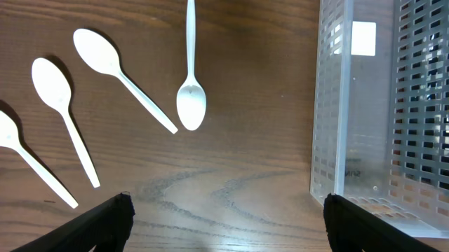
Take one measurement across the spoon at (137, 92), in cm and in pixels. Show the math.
True size: about 17.5 cm
Edges: (75, 30), (176, 131)
Size in the image = sqrt((176 - 75)^2 + (131 - 30)^2) = 143 px
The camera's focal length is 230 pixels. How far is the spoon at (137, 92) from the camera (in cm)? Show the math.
Depth = focal length * true size / size in the image = 230 * 17.5 / 143 = 28.1 cm
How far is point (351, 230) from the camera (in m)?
0.08
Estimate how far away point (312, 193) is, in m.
0.30
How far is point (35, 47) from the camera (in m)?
0.28
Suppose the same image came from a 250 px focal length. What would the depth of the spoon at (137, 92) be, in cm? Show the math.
Depth = focal length * true size / size in the image = 250 * 17.5 / 143 = 30.6 cm
